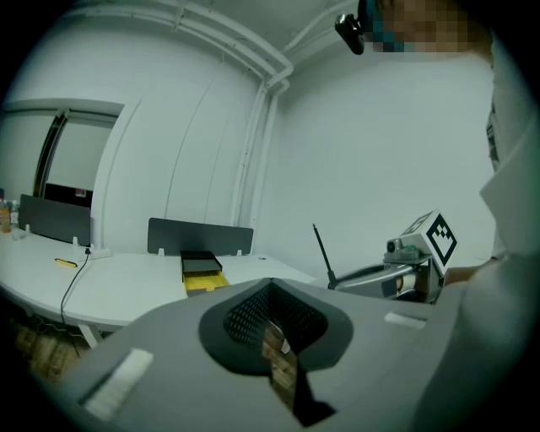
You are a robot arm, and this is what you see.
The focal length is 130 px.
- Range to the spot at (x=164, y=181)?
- 0.758 m
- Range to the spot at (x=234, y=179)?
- 1.123 m
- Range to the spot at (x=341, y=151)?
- 0.879 m
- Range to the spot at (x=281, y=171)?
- 1.302 m
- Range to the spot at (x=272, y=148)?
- 1.342 m
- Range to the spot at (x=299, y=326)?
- 0.062 m
